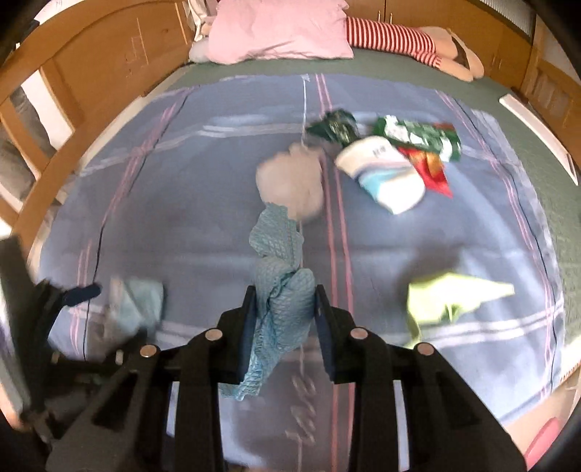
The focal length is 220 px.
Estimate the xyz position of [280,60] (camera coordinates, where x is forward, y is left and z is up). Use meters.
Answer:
(0.525, 0.023, 0.533)

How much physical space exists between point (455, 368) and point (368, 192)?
209mm

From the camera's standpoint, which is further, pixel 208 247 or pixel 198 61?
pixel 198 61

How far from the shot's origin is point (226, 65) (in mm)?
560

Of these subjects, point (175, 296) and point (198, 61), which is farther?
point (198, 61)

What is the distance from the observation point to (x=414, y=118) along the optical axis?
326 millimetres

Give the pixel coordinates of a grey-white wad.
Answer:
(290, 181)

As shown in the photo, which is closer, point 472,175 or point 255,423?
point 255,423

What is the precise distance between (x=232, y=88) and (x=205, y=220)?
37.6 centimetres

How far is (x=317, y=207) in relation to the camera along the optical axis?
0.224 m

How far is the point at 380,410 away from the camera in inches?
1.58

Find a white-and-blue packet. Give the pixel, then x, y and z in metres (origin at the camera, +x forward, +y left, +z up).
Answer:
(384, 174), at (0.212, -0.101, 0.064)

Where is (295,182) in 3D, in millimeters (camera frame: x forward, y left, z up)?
(197, -6, 49)

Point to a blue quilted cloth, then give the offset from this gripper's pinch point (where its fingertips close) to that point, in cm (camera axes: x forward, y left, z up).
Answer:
(279, 286), offset (-2.1, 0.5, 1.2)

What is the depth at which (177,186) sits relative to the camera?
278mm

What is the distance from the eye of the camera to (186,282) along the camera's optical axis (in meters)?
0.210

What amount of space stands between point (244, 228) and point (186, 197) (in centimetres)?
9.9

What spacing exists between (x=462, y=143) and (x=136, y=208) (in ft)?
1.812

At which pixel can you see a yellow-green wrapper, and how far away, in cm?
(450, 297), 14.5 cm

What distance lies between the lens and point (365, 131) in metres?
0.305

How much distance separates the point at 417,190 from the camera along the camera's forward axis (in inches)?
8.18

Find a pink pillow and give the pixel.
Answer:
(275, 32)
